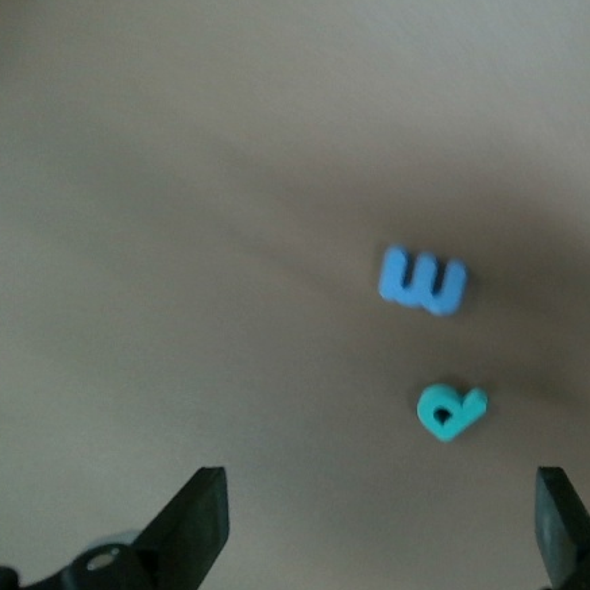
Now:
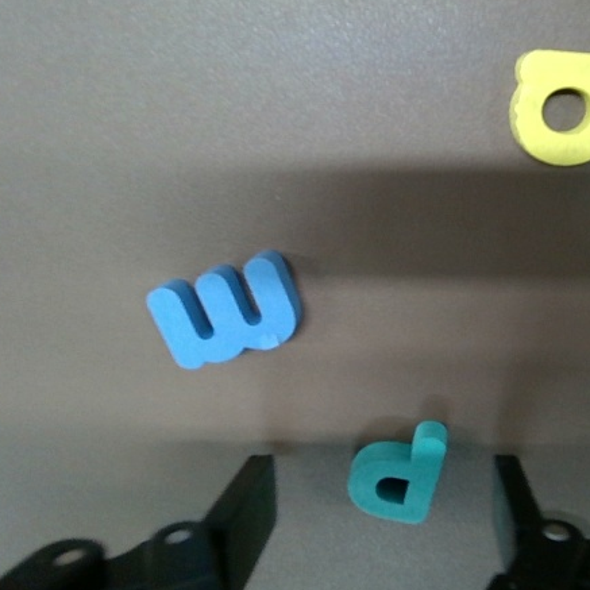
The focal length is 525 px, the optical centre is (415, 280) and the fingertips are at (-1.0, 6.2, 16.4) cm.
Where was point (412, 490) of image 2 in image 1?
[451, 421]
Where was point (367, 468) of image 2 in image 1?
[433, 396]
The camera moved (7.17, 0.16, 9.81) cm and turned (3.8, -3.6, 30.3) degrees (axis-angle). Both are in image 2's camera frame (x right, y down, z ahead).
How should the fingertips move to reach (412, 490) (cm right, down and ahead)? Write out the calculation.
In image 1: (451, 421)
Lens distortion: small
Corrected for the turn = (451, 421) rotated by (-3.8, 3.6, -30.3) degrees = (561, 412)
Disparity in x = 561 − 412 = 149 px
Pixels from centre = 561 − 415 = 146 px
Depth = (focal length × move right − pixels from centre × move ahead) / disparity = (525 × 7.17 − 146 × 9.81) / 149 = (3764.25 − 1432.26) / 149 = 2331.99 / 149 = 15.7 cm
Right of the camera = (x − centre x) × depth / focal length = (412 − 415) × 15.7 / 525 = -0.1 cm
Down from the camera = (y − centre y) × depth / focal length = (490 − 280) × 15.7 / 525 = 6.3 cm
Offset = (right, down, depth) − fingertips = (-0.1, 6.3, 15.7) − (-1.0, 6.2, 16.4) = (0.9, 0.1, -0.7) cm
Is that point where the fingertips would close? yes
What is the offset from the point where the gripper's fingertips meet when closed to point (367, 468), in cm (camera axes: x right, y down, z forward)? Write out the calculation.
In image 1: (433, 396)
Lens distortion: small
Corrected for the turn = (433, 396) rotated by (-3.8, 3.6, -30.3) degrees = (532, 398)
Disparity in x = 532 − 367 = 165 px
Pixels from centre = 532 − 415 = 117 px
Depth = (focal length × move right − pixels from centre × move ahead) / disparity = (525 × 7.17 − 117 × 9.81) / 165 = (3764.25 − 1147.77) / 165 = 2616.48 / 165 = 15.9 cm
Right of the camera = (x − centre x) × depth / focal length = (367 − 415) × 15.9 / 525 = -1.5 cm
Down from the camera = (y − centre y) × depth / focal length = (468 − 280) × 15.9 / 525 = 5.7 cm
Offset = (right, down, depth) − fingertips = (-1.5, 5.7, 15.9) − (-1.0, 6.2, 16.4) = (-0.5, -0.5, -0.5) cm
Is that point where the fingertips would close? yes
